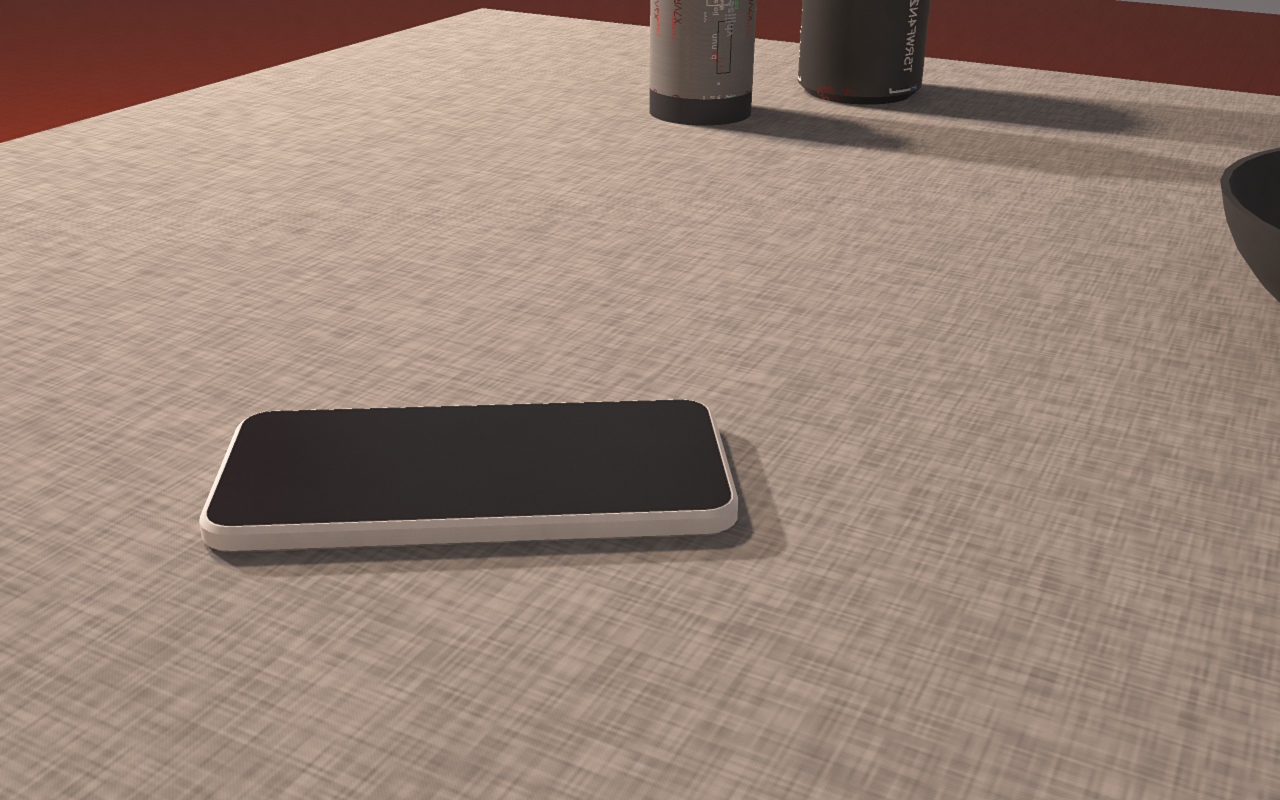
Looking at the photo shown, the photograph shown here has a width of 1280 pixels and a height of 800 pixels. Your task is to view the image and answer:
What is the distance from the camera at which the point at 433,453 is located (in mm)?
387

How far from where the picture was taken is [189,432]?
414 millimetres

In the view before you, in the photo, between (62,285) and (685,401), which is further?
(62,285)

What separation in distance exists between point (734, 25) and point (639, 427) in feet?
1.299

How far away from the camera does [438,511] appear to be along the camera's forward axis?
1.173ft

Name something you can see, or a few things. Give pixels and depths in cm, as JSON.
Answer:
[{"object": "phone", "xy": [470, 476], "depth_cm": 37.5}]

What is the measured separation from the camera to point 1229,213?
18.64 inches

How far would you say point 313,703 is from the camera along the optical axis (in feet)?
0.980

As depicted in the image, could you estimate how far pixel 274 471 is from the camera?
0.376m

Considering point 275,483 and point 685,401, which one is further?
point 685,401

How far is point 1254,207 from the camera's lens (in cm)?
51.7

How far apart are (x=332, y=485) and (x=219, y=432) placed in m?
0.066

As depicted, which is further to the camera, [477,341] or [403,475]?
[477,341]

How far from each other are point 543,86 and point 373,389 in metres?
0.435

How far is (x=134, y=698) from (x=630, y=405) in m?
0.174

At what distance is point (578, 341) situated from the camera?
1.574 ft

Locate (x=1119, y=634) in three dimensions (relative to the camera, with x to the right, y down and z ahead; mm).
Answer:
(118, 58, 325)

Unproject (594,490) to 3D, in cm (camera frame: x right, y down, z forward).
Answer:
(-1.3, 2.5, 36.8)
